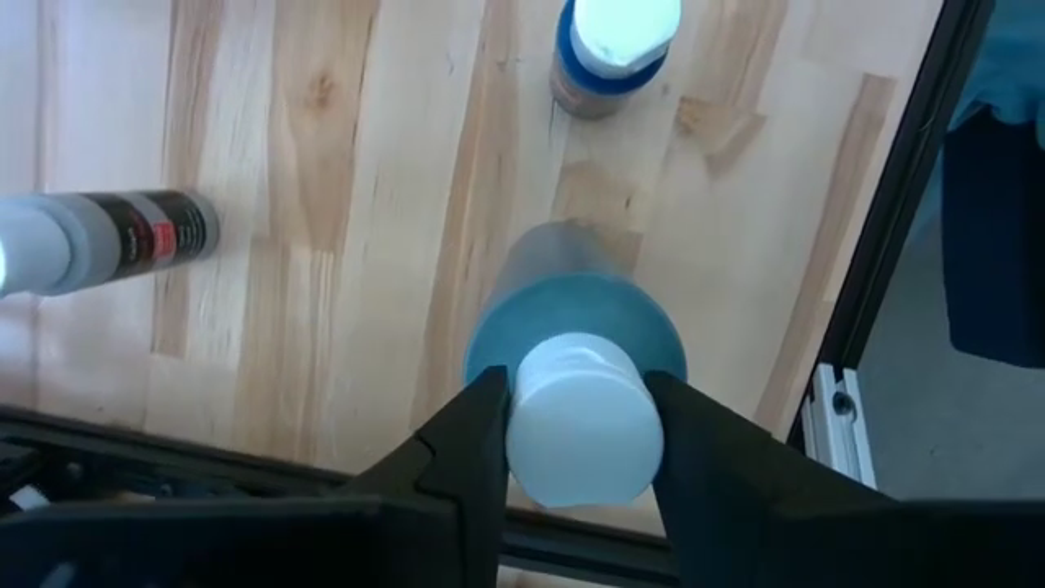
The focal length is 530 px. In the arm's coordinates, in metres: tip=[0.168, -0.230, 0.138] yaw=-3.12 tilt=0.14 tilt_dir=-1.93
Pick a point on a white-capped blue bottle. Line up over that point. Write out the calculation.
White-capped blue bottle: pixel (575, 350)
Going straight down, the gripper lands at: (576, 390)
Error right in the image ~ -0.002 m
Error up in the image ~ 0.012 m
Image right, in the arm's axes = (cos(yaw), sin(yaw)) = (cos(-3.12), sin(-3.12)) = (-1.000, -0.022)
Image up, in the arm's axes = (-sin(yaw), cos(yaw)) = (0.022, -1.000)
Move = error right * image right + error up * image up = -0.002 * (-1.000, -0.022) + 0.012 * (0.022, -1.000) = (0.002, -0.012) m
Goal = tip + move = (0.168, -0.230) + (0.002, -0.012) = (0.170, -0.242) m
Distance to move = sqrt(0.002**2 + (-0.012)**2) = 0.012 m
Already lined up (within 0.02 m)? 0.012 < 0.02, so yes
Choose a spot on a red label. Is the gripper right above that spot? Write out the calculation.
Red label: pixel (164, 240)
Going straight down, the gripper lands at: (576, 390)
Error right in the image ~ -0.148 m
Error up in the image ~ 0.021 m
Image right, in the arm's axes = (cos(yaw), sin(yaw)) = (cos(-3.12), sin(-3.12)) = (-1.000, -0.022)
Image up, in the arm's axes = (-sin(yaw), cos(yaw)) = (0.022, -1.000)
Move = error right * image right + error up * image up = -0.148 * (-1.000, -0.022) + 0.021 * (0.022, -1.000) = (0.148, -0.018) m
Goal = tip + move = (0.168, -0.230) + (0.148, -0.018) = (0.316, -0.248) m
Distance to move = sqrt(0.148**2 + (-0.018)**2) = 0.149 m
Lined up (within 0.02 m)? 0.149 >= 0.02, so no
